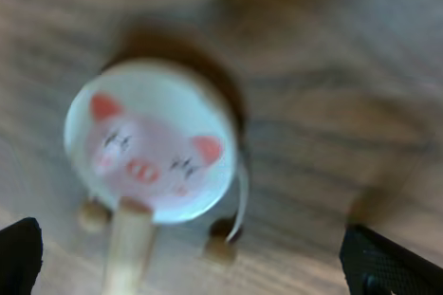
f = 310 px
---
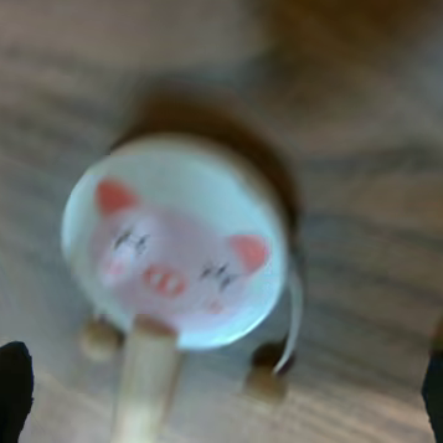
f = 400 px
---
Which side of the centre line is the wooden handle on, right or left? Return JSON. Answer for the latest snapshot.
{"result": "left"}
